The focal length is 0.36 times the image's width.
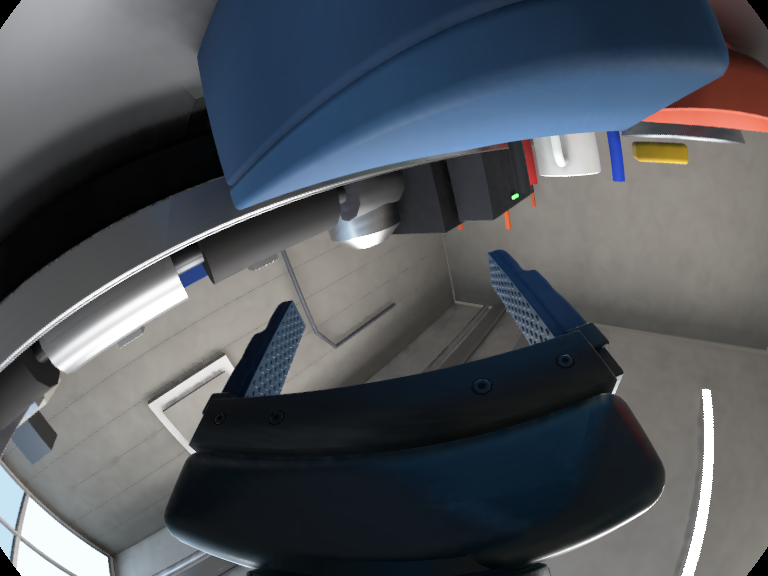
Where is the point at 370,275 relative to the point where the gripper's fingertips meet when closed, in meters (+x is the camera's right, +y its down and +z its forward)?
(-0.217, -0.199, 4.244)

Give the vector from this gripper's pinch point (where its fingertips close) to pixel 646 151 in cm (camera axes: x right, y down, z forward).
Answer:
(9.5, -5.3, -9.0)

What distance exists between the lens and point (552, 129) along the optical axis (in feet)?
0.212

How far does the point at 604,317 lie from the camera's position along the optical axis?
3837mm

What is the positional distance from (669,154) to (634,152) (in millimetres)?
17

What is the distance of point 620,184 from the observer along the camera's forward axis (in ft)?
9.244

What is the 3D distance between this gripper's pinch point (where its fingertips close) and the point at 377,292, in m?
4.388

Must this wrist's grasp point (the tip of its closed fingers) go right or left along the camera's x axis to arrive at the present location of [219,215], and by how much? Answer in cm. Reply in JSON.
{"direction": "left", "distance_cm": 8.4}

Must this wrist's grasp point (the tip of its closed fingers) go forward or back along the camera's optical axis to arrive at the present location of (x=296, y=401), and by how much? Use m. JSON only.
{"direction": "back", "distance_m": 0.086}

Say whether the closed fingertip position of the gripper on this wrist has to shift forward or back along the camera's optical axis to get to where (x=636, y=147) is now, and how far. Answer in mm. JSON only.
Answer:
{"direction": "back", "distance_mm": 87}

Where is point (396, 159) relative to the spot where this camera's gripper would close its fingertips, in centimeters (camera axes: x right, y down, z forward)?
(0.1, -4.6, -6.4)

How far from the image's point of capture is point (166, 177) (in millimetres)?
111

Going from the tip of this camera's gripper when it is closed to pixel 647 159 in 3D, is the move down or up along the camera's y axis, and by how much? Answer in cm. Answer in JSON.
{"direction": "up", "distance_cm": 5.1}

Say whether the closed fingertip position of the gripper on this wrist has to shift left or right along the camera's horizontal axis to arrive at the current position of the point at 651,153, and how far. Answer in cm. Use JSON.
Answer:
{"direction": "right", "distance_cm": 9.7}

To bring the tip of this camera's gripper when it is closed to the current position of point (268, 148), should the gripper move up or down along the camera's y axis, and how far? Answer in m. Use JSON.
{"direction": "up", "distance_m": 0.029}

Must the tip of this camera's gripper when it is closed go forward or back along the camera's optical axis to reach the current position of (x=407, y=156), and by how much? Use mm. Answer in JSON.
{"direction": "back", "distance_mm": 66}

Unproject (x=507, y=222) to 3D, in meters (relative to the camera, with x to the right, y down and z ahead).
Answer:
(1.483, -0.787, 3.069)

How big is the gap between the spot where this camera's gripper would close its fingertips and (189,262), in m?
0.558
